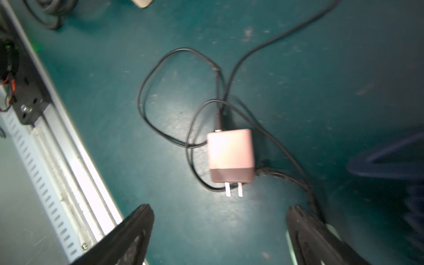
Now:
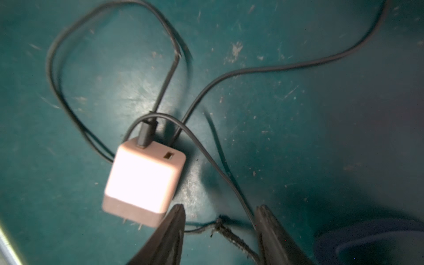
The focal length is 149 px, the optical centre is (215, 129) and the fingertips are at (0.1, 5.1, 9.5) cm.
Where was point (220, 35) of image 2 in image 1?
[235, 27]
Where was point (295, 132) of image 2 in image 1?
[306, 75]
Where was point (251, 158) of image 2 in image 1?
[275, 105]
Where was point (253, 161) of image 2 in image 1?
[277, 107]
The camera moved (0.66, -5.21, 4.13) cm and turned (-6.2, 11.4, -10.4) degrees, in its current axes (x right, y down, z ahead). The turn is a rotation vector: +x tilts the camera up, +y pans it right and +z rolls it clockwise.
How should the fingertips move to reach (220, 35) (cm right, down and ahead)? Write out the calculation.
Same point in image 1: (235, 27)
Lens distortion: small, but non-square pixels can throw off triangulation
Depth by eye ≈ 10.8 cm
Right of the camera ≈ 0.3 cm
Down from the camera ≈ -6.4 cm
From the fingertips = (right, down, depth) − fingertips = (0.3, -6.4, 10.8) − (0.1, 5.1, 9.5) = (0.2, -11.5, 1.3) cm
Is that point where the fingertips would close? no
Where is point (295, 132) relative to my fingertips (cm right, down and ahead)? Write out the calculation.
Same point in image 1: (306, 75)
Lens distortion: small, but non-square pixels can throw off triangulation
Depth by eye ≈ 11.2 cm
Right of the camera = (x − centre x) × depth ÷ focal length = (295 − 215) × 11.2 ÷ 149 = 6.0 cm
Down from the camera = (y − centre y) × depth ÷ focal length = (132 − 129) × 11.2 ÷ 149 = 0.2 cm
From the fingertips = (right, down, depth) − fingertips = (6.0, 0.2, 11.2) − (0.1, 5.1, 9.5) = (5.9, -4.9, 1.7) cm
Is that point where the fingertips would close? no
